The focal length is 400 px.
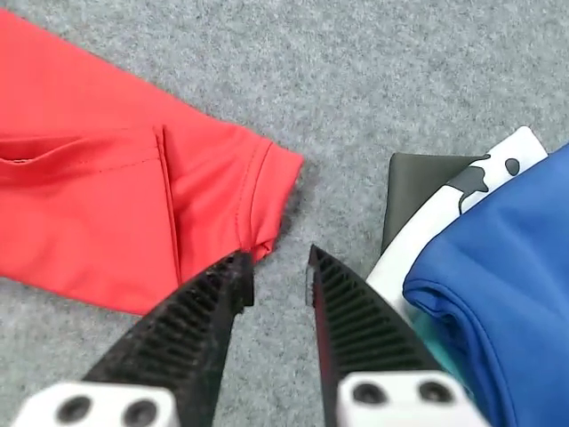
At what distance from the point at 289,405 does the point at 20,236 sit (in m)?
0.164

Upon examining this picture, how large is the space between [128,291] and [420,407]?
0.152 metres

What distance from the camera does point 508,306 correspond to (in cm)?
16.7

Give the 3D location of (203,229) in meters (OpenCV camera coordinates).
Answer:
(-0.039, 0.010, 0.208)

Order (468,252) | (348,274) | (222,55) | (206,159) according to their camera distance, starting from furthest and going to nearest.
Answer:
(222,55), (206,159), (468,252), (348,274)

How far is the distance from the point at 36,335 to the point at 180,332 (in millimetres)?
152

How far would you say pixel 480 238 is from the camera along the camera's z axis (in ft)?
0.624

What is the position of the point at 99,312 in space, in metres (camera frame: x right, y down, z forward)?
(-0.094, 0.054, 0.212)

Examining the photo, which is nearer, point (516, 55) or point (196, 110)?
point (196, 110)

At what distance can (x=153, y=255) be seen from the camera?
19.2 centimetres

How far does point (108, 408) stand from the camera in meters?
0.072

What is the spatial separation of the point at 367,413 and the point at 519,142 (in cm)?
22.6

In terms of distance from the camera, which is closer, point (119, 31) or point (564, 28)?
point (119, 31)

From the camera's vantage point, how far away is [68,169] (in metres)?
0.195

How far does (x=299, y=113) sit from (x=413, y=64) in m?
0.089

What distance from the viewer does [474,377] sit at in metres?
0.168

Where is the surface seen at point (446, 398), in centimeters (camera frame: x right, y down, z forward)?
(3.2, 3.6, 7.7)

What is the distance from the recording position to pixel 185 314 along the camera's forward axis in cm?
10.2

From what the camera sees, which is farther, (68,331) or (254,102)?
(254,102)

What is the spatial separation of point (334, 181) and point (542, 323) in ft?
0.421

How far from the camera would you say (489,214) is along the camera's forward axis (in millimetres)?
196

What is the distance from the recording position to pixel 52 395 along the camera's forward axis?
0.241 feet

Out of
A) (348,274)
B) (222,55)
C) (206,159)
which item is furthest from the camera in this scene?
(222,55)
